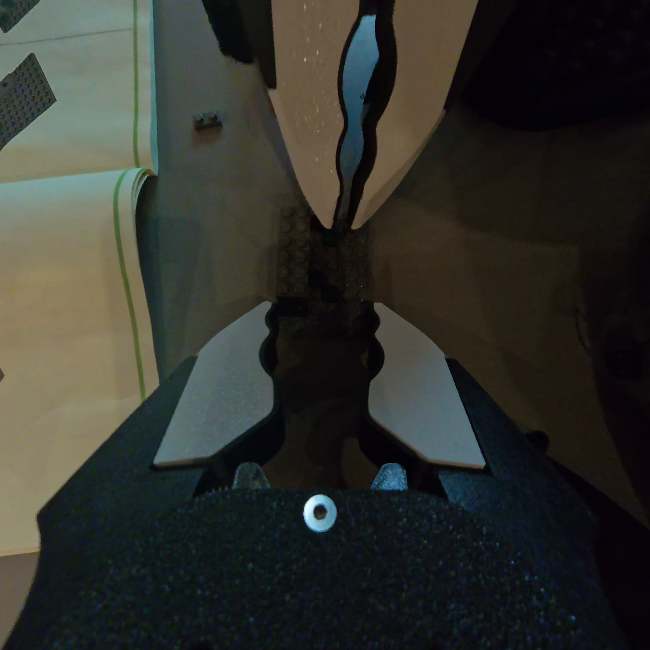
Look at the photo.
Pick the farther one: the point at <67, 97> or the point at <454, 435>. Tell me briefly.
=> The point at <67, 97>, I'd say.
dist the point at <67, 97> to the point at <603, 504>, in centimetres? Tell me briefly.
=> roughly 36 centimetres
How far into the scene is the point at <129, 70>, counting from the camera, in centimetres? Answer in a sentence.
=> The camera is 17 centimetres from the point at <129, 70>.
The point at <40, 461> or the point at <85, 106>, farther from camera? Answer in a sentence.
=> The farther one is the point at <85, 106>.
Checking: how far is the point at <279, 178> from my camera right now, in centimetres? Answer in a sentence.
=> The camera is 16 centimetres from the point at <279, 178>.
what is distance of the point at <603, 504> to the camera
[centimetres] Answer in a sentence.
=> It's 12 centimetres away.
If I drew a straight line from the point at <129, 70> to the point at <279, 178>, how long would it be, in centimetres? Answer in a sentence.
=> They're about 12 centimetres apart.
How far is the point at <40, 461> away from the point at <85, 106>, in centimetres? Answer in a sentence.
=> I'd say 20 centimetres.
